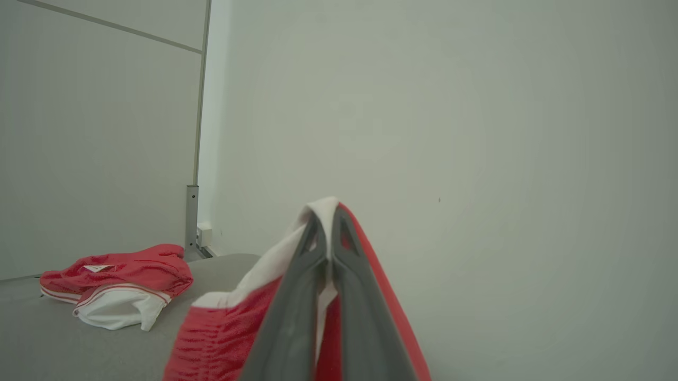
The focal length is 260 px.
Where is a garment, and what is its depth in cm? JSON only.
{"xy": [121, 286], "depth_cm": 38.2}
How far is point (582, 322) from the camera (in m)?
0.38
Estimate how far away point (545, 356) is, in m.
0.41
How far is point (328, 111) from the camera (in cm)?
71.1
